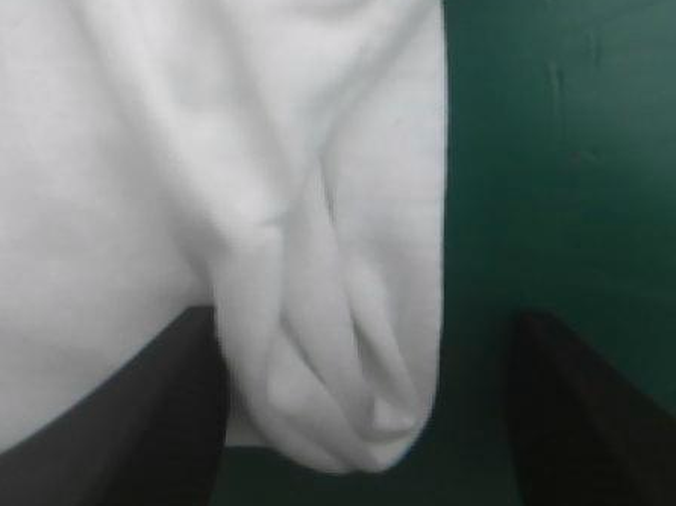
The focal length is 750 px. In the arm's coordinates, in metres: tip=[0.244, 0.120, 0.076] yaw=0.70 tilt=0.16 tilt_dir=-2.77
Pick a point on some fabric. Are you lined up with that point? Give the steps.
Fabric: pixel (161, 90)
Where the gripper would land: (368, 361)
Gap right in the picture ≈ -0.028 m
Gap up in the picture ≈ 0.046 m
Picture right, in the arm's axes = (cos(yaw), sin(yaw)) = (cos(0.70), sin(0.70)) = (0.765, 0.644)
Picture up, in the arm's axes = (-sin(yaw), cos(yaw)) = (-0.644, 0.765)
Move = gap right × picture right + gap up × picture up = -0.028 × (0.765, 0.644) + 0.046 × (-0.644, 0.765) = (-0.051, 0.017) m
Goal = tip + move = (0.244, 0.120) + (-0.051, 0.017) = (0.193, 0.137) m
Distance to move = √((-0.051)² + 0.017²) = 0.054 m
Lined up (within 0.02 m)? 0.054 ≥ 0.02, so no
